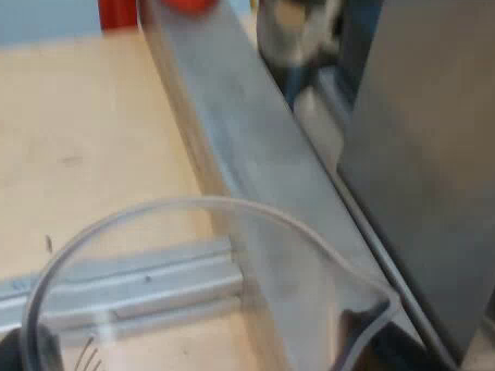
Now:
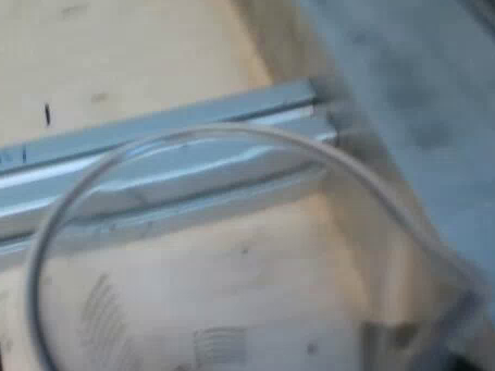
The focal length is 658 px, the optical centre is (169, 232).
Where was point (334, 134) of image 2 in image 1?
[241, 276]
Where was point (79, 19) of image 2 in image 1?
[75, 167]
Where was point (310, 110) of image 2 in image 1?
[230, 257]
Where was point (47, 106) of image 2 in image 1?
[49, 238]
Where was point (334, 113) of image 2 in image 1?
[246, 262]
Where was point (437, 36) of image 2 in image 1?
[313, 214]
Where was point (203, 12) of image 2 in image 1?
[167, 166]
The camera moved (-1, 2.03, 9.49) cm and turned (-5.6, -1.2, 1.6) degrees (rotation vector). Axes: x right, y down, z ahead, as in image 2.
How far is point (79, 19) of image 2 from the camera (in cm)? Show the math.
Match in image 1: (75, 167)
Lens distortion: small
Corrected for the turn = (75, 167) rotated by (5.6, 1.2, -1.6) degrees = (85, 104)
Disparity in y = 104 − 19 = 85 px
Pixels from centre = 104 − 232 = -128 px
Depth = (focal length × move down − pixels from centre × move ahead) / disparity = (658 × 2.03 − (-128) × 9.49) / 85 = (1335.74 − (-1214.72)) / 85 = 2550.46 / 85 = 30.0 cm
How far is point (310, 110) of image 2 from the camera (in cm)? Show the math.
Match in image 1: (230, 257)
Lens distortion: small
Corrected for the turn = (230, 257) rotated by (5.6, 1.2, -1.6) degrees = (244, 191)
Disparity in y = 191 − 110 = 81 px
Pixels from centre = 191 − 232 = -41 px
Depth = (focal length × move down − pixels from centre × move ahead) / disparity = (658 × 2.03 − (-41) × 9.49) / 81 = (1335.74 − (-389.09)) / 81 = 1724.83 / 81 = 21.3 cm
